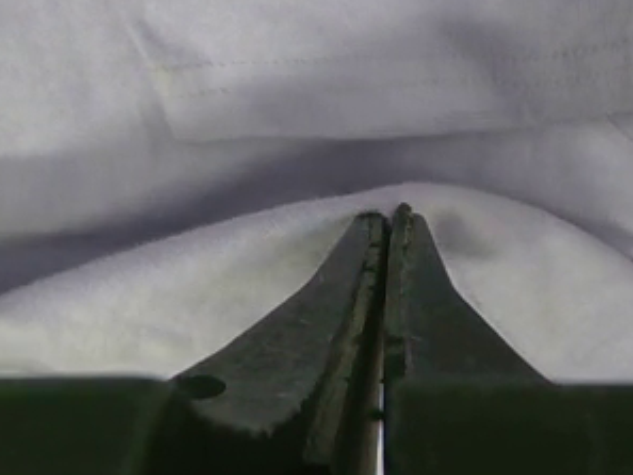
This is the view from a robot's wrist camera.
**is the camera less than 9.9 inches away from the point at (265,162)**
Yep

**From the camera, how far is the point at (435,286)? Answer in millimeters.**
106 millimeters

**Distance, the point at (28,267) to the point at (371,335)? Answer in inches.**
5.2 inches

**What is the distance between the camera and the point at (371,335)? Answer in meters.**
0.100 meters

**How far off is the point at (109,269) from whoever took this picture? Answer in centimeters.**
20.4 centimeters

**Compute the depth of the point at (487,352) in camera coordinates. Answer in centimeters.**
8.6 centimeters

